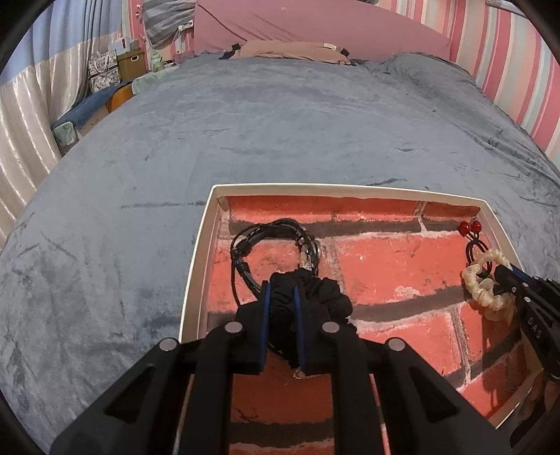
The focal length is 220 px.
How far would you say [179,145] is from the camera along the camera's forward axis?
272mm

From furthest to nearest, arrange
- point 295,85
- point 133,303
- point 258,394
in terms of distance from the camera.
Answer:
point 295,85 → point 133,303 → point 258,394

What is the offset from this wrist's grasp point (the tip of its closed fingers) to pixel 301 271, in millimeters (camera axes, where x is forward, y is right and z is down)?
(6, 13, -8)

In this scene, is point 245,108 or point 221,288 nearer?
point 221,288

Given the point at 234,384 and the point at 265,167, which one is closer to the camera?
the point at 234,384

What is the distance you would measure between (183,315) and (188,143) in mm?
257

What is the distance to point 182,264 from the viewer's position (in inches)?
6.20

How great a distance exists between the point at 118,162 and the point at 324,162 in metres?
0.304

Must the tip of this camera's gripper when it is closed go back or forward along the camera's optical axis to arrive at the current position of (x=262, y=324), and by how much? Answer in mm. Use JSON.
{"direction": "back", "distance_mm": 51}

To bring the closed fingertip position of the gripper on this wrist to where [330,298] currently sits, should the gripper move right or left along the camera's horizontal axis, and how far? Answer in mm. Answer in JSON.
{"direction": "right", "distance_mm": 29}

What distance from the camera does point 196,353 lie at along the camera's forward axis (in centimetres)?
6.5

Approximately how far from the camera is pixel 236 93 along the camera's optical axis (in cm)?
42.4

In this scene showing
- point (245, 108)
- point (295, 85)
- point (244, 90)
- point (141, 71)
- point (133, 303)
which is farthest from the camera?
point (141, 71)

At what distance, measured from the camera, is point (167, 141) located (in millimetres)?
282

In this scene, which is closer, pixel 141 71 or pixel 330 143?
pixel 330 143

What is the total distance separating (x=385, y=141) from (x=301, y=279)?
0.297 meters

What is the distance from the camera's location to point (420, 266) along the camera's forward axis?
16.3 centimetres

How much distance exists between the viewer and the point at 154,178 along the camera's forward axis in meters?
0.224

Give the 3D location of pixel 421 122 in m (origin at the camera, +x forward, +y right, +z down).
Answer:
(0.415, 0.361, -0.275)

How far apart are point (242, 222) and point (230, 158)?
11.1cm

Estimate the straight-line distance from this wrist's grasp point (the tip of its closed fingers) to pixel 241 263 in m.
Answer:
0.040

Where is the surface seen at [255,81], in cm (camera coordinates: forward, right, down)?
(50.0, -7.1, -41.6)

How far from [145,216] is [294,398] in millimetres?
205

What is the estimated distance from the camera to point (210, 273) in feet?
0.490

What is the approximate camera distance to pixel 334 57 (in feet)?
3.141

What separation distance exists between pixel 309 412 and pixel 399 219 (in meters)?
0.189

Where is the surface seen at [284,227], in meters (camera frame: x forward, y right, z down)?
(0.169, 0.003, -0.002)
